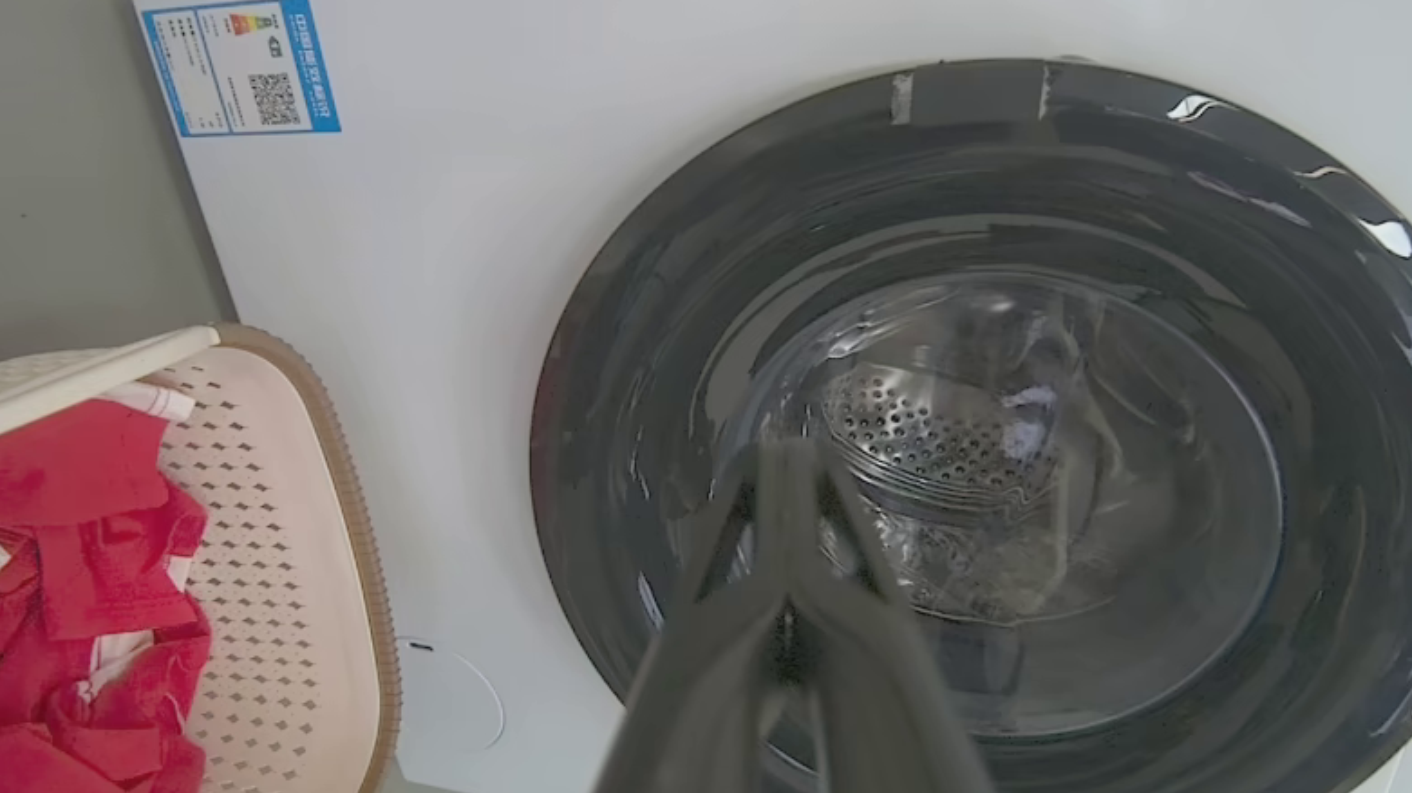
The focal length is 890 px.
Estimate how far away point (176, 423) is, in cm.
43.7
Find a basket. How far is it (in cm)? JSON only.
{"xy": [304, 786], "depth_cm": 47.0}
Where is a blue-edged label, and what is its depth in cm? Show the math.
Position in the image: (241, 55)
Edges: (234, 3), (247, 132)
Apparent span = √((247 - 234)² + (132 - 3)²) = 130 px
True span ≈ 6.2 cm
Distance = focal length · true span / apparent span = 890 · 6.2 / 130 = 42.4 cm
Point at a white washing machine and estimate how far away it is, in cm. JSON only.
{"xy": [1270, 235], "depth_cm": 38.6}
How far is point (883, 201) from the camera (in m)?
0.415
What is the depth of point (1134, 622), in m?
0.497
